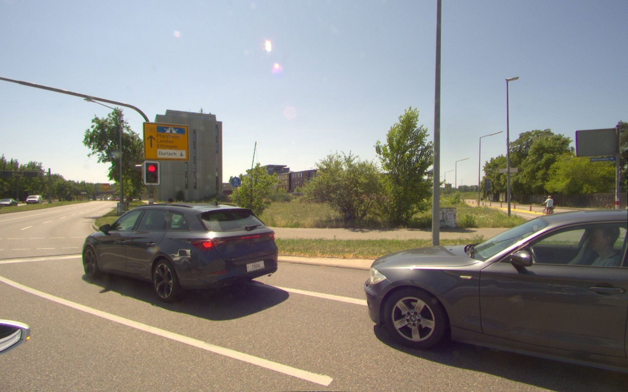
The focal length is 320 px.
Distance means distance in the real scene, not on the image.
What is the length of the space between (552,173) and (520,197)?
849 inches

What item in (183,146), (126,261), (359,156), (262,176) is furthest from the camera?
(262,176)

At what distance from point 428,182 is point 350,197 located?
4470 mm

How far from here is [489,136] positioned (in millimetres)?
37382

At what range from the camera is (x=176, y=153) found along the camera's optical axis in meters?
13.7

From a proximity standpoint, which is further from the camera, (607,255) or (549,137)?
(549,137)

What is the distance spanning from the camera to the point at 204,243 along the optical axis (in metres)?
4.54

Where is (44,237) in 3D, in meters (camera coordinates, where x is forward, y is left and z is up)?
(13.60, 11.43, -1.47)

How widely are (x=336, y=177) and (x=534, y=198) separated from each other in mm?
65136

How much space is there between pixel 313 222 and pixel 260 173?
19.1ft

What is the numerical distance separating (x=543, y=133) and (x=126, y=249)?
81.5 metres

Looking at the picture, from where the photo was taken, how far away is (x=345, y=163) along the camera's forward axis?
18600 mm

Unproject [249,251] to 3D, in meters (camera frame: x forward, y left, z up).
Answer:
(4.83, 0.98, -0.72)

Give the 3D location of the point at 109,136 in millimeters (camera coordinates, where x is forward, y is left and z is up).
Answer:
(32183, 20588, 6377)

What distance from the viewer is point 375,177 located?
57.3ft

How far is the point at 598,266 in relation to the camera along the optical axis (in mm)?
3130

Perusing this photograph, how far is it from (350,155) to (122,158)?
77.3ft

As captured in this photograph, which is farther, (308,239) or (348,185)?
(348,185)

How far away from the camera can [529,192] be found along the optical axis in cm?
6543

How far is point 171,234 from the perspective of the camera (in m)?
4.86

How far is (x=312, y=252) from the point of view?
28.3 feet

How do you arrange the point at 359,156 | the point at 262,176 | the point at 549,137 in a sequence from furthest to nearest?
the point at 549,137
the point at 262,176
the point at 359,156

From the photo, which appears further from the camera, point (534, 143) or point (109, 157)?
point (534, 143)
